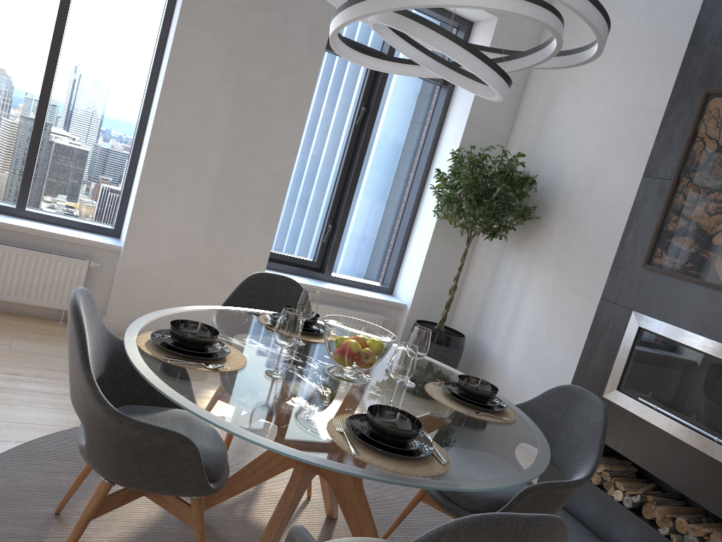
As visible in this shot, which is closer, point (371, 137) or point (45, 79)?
point (45, 79)

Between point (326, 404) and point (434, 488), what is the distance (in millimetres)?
477

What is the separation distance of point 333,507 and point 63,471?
111 cm

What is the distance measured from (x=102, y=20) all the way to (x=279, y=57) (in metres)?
1.21

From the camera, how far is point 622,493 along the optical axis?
3.28 m

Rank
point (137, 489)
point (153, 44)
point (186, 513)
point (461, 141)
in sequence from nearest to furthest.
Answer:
point (137, 489), point (186, 513), point (153, 44), point (461, 141)

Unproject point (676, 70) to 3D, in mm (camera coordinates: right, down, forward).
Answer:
(1959, -1245, 3882)

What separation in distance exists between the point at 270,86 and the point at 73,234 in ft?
5.44

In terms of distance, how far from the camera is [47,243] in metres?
4.13

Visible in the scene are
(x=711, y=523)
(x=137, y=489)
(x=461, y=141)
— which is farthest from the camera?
(x=461, y=141)

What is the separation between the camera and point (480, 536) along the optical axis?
1238 mm

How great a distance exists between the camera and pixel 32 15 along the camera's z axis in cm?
407

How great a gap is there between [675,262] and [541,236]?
146 centimetres

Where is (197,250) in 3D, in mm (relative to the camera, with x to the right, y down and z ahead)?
(-1147, -141, 4394)

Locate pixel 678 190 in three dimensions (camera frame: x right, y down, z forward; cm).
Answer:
(168, -42, 331)

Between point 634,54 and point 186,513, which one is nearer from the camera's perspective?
point 186,513

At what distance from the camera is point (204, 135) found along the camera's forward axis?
13.9ft

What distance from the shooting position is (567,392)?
2.64 m

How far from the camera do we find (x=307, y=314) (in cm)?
244

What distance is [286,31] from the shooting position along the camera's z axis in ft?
14.0

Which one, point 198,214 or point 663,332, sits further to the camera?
point 198,214

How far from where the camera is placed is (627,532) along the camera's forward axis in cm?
320

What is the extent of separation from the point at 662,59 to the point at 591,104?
569 millimetres
